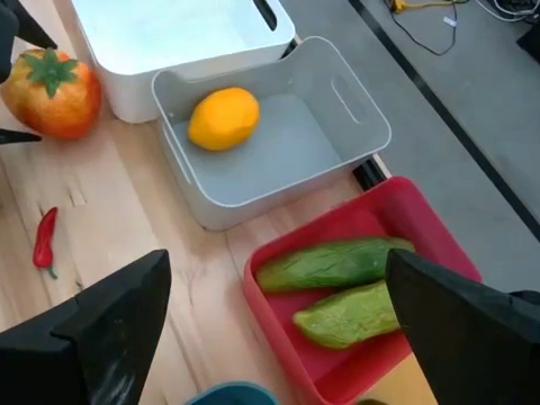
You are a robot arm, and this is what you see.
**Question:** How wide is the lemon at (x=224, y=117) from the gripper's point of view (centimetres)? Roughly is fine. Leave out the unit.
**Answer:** 7

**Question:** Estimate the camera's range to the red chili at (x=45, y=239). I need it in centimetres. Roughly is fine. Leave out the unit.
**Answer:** 30

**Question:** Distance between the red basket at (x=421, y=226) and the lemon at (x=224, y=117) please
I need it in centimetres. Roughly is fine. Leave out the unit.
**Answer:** 21

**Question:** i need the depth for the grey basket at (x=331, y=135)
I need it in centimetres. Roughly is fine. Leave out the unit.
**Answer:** 41

